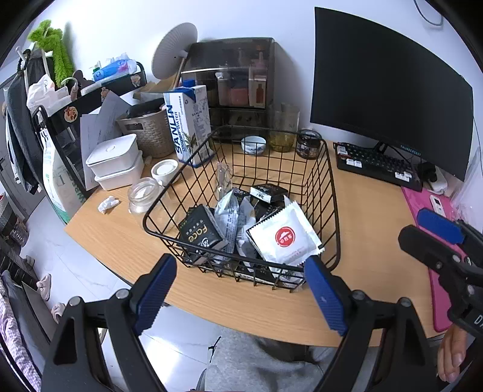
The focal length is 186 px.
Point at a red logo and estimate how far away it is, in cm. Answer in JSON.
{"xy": [283, 237], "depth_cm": 19.2}
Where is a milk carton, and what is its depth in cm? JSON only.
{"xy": [190, 123], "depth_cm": 37.1}
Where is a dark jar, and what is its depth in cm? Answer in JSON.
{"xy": [307, 148], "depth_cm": 44.3}
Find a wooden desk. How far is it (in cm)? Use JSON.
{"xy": [368, 210], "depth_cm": 33.5}
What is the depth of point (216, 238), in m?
0.20
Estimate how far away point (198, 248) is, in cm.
16.9
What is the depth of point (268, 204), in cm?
32.5
